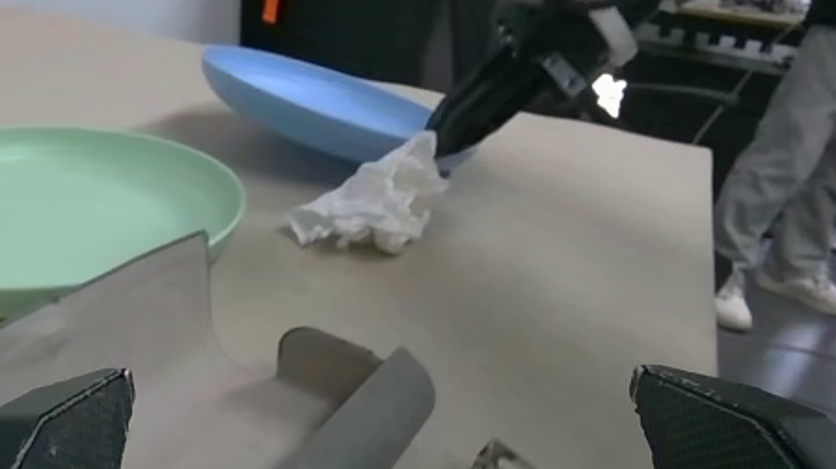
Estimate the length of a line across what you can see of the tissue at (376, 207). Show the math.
Actual size ≈ 4.4 cm
Edges: (357, 172), (401, 252)
Size in the image = √((401 - 357)² + (252 - 172)²) = 91 px
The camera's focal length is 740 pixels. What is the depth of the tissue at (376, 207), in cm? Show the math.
Depth = focal length × actual size / size in the image = 740 × 4.4 / 91 = 35.8 cm
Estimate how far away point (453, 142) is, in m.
0.41
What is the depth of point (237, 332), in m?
0.29
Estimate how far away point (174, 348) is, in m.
0.25
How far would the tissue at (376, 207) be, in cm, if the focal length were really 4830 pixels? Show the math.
Depth = focal length × actual size / size in the image = 4830 × 4.4 / 91 = 233.5 cm
